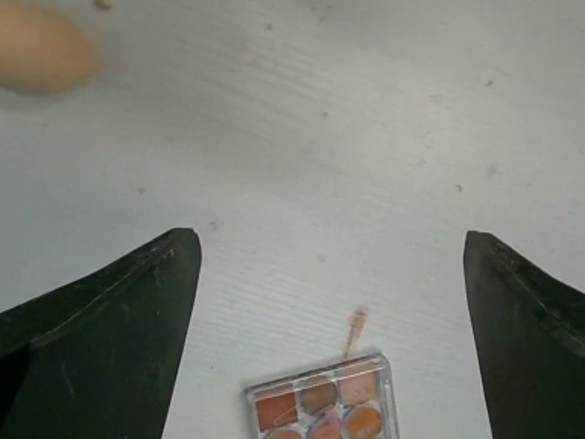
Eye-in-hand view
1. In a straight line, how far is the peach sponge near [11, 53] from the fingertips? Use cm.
Estimated at 14.5cm.
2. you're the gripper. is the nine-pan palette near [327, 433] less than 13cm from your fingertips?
no
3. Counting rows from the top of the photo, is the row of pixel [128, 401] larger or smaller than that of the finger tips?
The row number is larger for pixel [128, 401].
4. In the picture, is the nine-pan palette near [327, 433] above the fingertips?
No.
